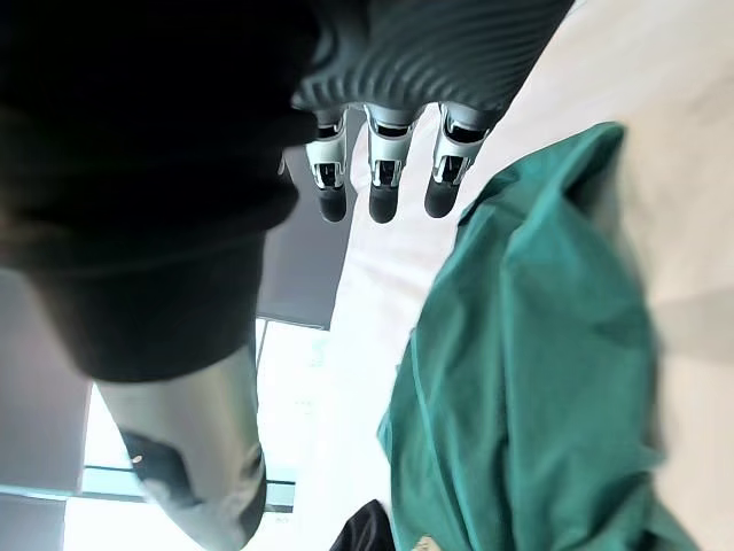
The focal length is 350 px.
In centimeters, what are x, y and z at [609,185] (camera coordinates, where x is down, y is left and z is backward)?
(-6.1, -14.9, -20.4)

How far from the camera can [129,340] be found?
0.179 ft

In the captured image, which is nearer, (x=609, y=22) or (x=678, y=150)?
(x=678, y=150)

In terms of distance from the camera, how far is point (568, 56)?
264 mm

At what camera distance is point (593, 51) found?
0.240m

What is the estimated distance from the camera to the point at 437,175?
0.481 feet

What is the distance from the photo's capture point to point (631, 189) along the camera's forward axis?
191mm

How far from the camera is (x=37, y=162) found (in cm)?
4.1

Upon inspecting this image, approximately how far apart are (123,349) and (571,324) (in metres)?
0.207

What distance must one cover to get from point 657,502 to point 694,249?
11.3 cm

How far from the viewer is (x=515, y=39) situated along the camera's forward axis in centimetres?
6.5

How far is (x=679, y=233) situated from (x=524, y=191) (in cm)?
10.4

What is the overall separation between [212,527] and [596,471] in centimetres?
17.0

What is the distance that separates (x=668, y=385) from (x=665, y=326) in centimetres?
2.7

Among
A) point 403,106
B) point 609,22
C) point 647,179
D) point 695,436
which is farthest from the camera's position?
point 609,22

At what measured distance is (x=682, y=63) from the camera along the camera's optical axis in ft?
0.581

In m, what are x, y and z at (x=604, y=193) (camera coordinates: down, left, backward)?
(-0.057, -0.148, -0.206)

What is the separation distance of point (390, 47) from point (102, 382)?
0.250ft

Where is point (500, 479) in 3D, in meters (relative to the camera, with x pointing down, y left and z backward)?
(0.109, -0.082, -0.198)

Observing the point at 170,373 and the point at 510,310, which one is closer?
the point at 170,373

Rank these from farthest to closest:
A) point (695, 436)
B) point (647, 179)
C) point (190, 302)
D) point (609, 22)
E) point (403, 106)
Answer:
point (609, 22), point (647, 179), point (695, 436), point (403, 106), point (190, 302)

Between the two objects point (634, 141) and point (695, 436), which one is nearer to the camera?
point (695, 436)

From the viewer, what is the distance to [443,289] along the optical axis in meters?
0.275
